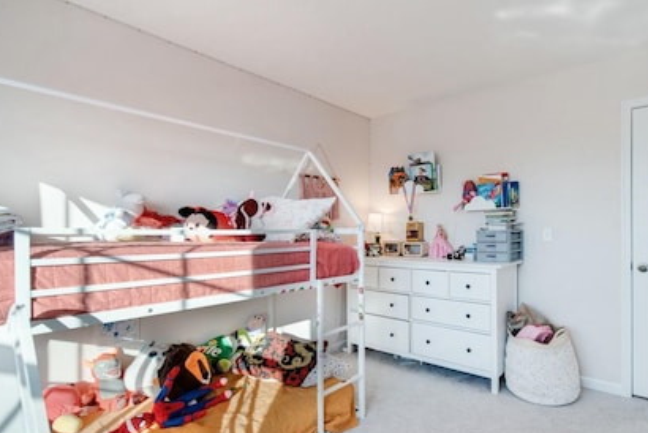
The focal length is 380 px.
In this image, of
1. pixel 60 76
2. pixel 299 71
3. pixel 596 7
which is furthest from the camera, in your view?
pixel 299 71

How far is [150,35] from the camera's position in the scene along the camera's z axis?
2.61 m

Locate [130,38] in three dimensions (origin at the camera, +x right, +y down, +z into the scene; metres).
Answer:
(-1.08, -1.04, 2.54)

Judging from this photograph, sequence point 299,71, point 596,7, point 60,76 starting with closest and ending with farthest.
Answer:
point 596,7, point 60,76, point 299,71

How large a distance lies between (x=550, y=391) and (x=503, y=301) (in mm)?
673

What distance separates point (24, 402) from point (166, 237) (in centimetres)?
123

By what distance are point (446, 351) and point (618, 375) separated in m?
1.21

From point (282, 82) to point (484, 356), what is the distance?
2.65 m

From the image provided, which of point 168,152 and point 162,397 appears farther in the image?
point 168,152

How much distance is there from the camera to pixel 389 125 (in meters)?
3.83

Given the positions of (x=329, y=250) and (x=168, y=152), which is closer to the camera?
(x=329, y=250)

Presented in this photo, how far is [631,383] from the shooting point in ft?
7.21

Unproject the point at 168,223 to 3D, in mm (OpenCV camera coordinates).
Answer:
(-839, 50, 2355)

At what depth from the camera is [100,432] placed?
198 cm

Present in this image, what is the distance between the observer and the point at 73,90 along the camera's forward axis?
234 cm

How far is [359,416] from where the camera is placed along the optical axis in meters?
2.28

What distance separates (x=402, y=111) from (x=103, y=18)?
237 centimetres

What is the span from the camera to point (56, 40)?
2313mm

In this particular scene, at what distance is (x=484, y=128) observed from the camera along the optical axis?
3.07 metres

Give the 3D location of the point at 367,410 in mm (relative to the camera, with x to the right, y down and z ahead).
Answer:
(308, 1271, 2397)

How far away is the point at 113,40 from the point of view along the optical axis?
97.6 inches

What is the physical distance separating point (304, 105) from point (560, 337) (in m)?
2.76

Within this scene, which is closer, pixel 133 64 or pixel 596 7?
pixel 596 7
